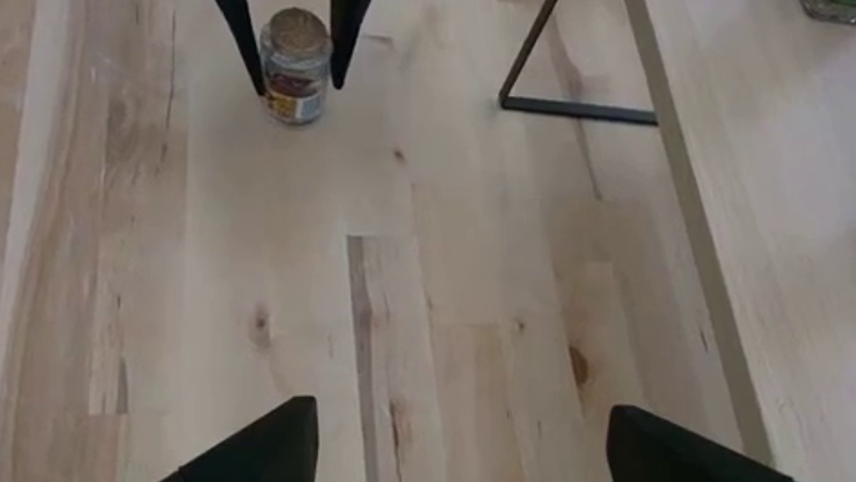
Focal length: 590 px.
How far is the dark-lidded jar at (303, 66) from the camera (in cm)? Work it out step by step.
True span ≈ 3.5 cm
Edge pixels: (264, 66), (328, 66)
Span in pixels = 328 - 264 = 64 px
Depth = focal length · true span / span in pixels = 590 · 3.5 / 64 = 32.3 cm
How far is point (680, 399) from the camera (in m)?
0.37
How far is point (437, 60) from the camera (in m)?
0.42
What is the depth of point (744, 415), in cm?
20.8
